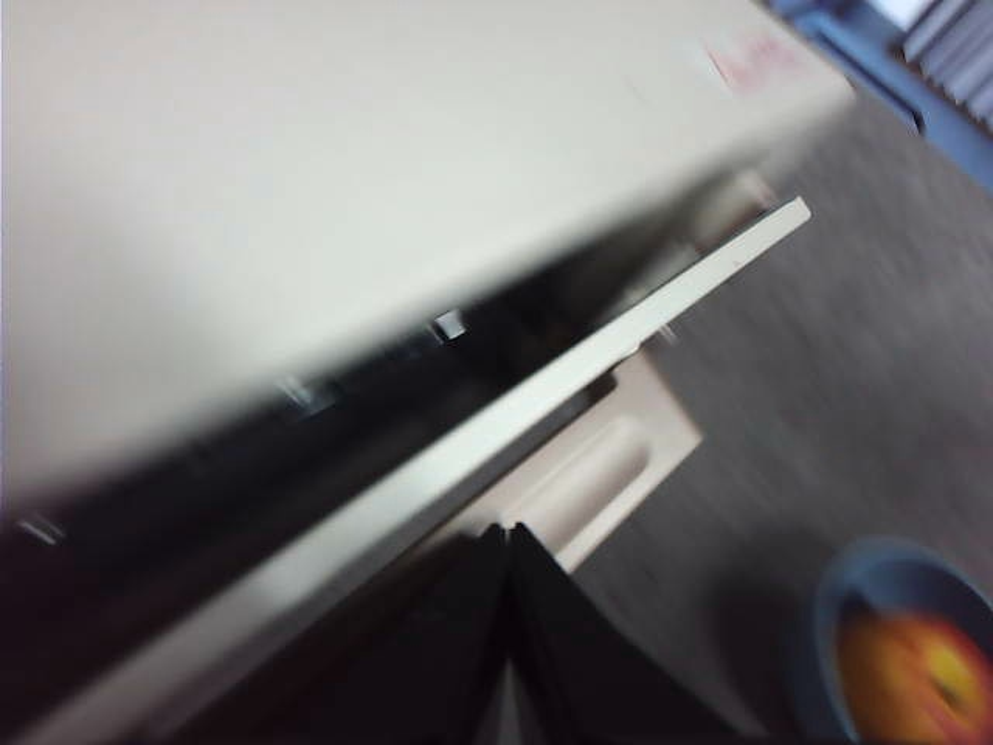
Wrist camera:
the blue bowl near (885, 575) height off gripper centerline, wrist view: Down: 0.14 meters
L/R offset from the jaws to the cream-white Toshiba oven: Left: 0.03 meters
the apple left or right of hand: Right
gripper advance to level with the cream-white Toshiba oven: 0.01 meters
